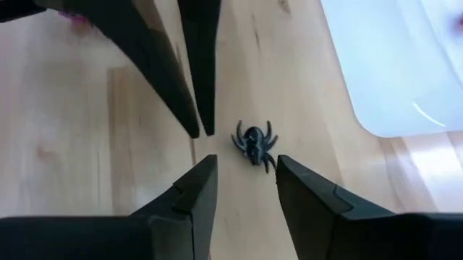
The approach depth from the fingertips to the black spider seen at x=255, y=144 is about 0.03 m.
